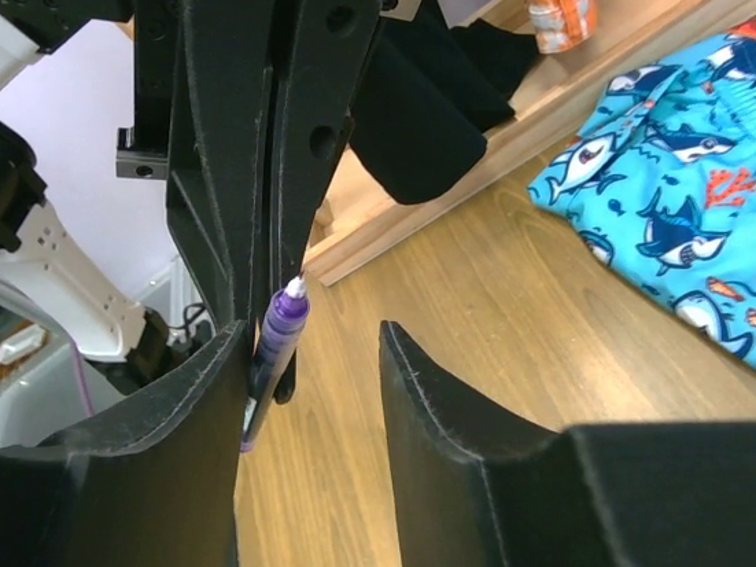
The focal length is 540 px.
**Question:** Question for the scene: gripper goes 140 mm ahead in its facing direction — is the blue patterned cloth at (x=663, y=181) still beyond it? Write 1 for yes and 0 for no.
**Answer:** 1

**Question:** What's the distance between the gripper's fingertips and the purple pen at (x=284, y=320)? Roughly is fine. Use a full sentence.
**Answer:** The purple pen at (x=284, y=320) sits 24 mm from the gripper's fingertips.

**Question:** Should you shift left or right to be lined up with the blue patterned cloth? Use a full sentence.
**Answer:** Relative to the end effector, the blue patterned cloth falls on the right.

